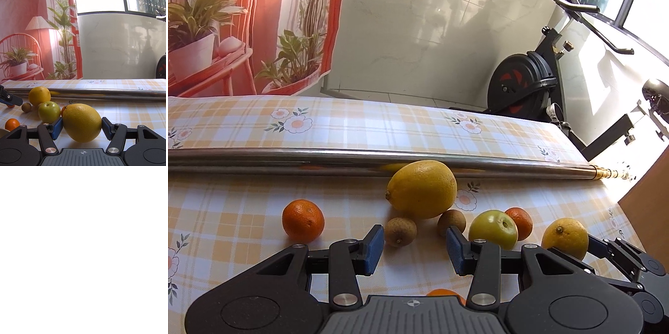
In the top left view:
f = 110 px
Query: Would the big yellow dimpled citrus fruit @ (82,122) make it through a 100mm-wide passage?
Result: Yes.
Query: What's the range from the camera to the big yellow dimpled citrus fruit @ (82,122), in millimetres?
Result: The camera is 114mm from the big yellow dimpled citrus fruit @ (82,122).
